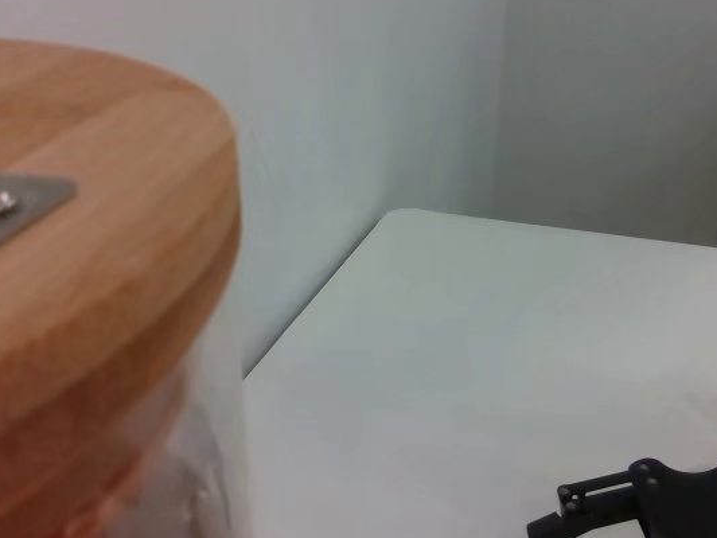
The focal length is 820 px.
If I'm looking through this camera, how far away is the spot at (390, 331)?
Looks like 65.2 centimeters.
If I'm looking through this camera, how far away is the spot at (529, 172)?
Looks like 127.0 centimeters.
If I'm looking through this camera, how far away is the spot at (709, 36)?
Looks like 108.7 centimeters.
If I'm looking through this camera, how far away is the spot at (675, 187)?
Looks like 121.0 centimeters.
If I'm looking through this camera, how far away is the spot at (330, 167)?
Looks like 69.3 centimeters.
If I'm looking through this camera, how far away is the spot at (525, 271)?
Looks like 73.5 centimeters.
